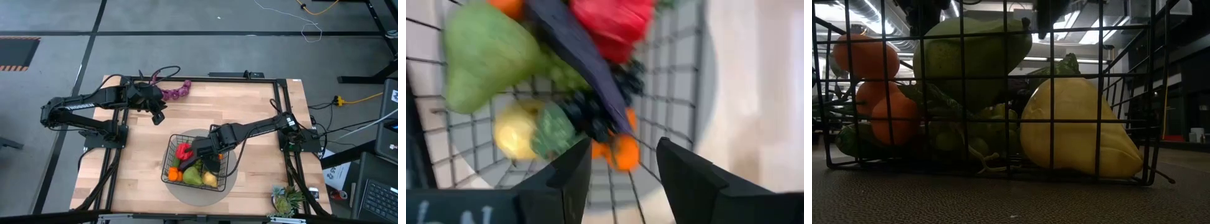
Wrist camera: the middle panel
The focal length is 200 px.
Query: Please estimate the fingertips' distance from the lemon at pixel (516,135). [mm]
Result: Roughly 133mm.
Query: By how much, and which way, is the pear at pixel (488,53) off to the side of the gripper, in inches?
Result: 4.2in left or so.
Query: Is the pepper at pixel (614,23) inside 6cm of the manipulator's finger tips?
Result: no
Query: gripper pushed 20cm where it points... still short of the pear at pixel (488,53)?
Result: no
